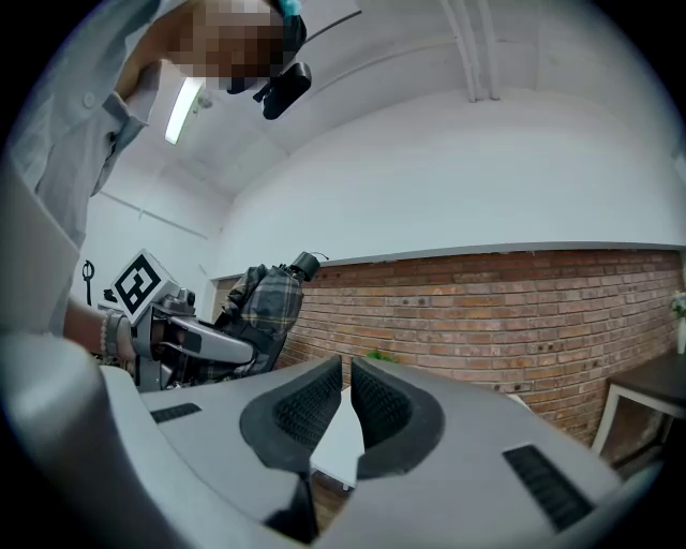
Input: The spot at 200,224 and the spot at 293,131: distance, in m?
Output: That's roughly 2.349 metres.
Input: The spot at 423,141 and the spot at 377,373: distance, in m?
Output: That's roughly 1.375 metres.
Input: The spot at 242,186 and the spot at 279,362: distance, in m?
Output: That's roughly 3.092 metres.
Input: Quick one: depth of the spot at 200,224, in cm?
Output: It's 237.6 centimetres away.
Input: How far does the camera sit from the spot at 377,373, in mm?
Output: Somewhere near 79 millimetres.
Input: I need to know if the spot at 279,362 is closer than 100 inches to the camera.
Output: yes
